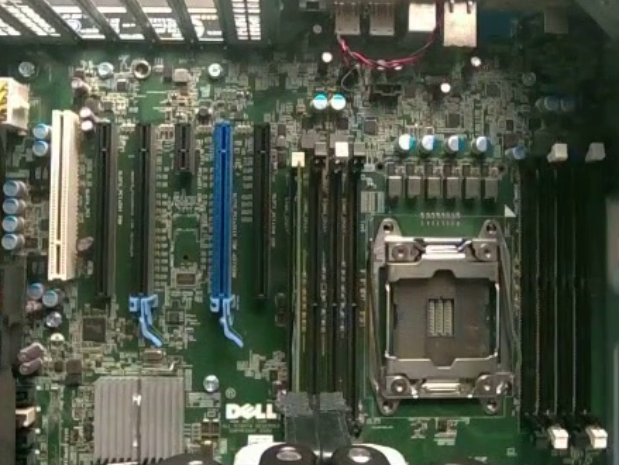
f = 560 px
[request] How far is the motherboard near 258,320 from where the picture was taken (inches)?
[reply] 11.8 inches
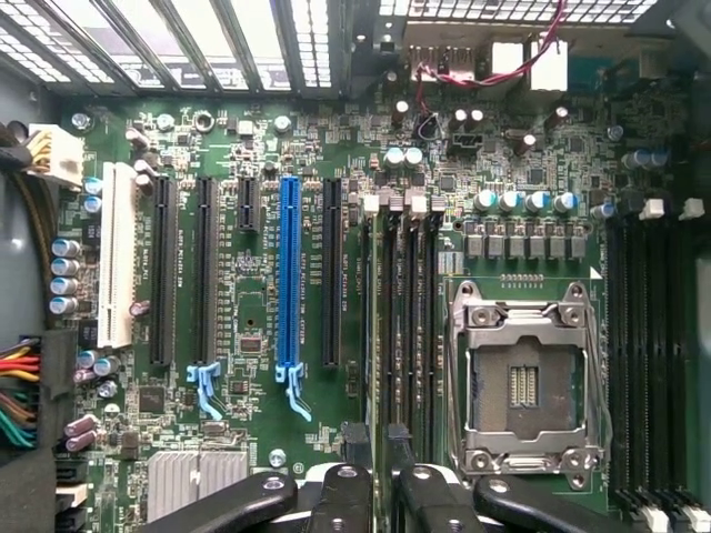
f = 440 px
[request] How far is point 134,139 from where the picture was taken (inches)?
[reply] 8.2 inches
